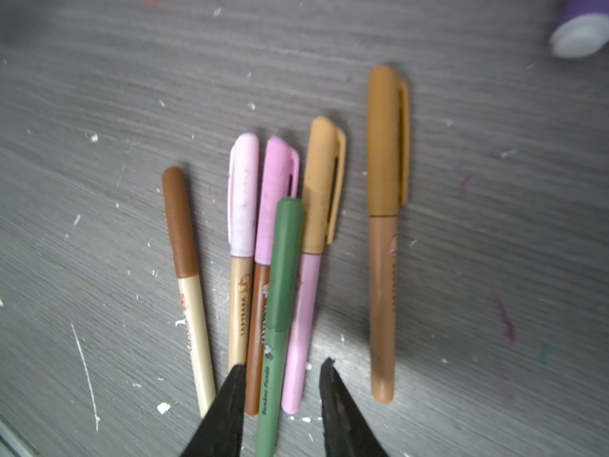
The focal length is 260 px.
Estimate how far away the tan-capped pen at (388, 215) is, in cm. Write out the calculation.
Physical span ≈ 13.6 cm
Endpoints: (388, 66), (388, 402)
Apparent span = 402 - 66 = 336 px
Distance from the camera = focal length · physical span / apparent span = 260 · 13.6 / 336 = 10.5 cm
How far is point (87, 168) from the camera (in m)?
0.181
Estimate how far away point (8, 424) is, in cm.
23.7
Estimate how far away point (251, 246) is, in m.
0.131
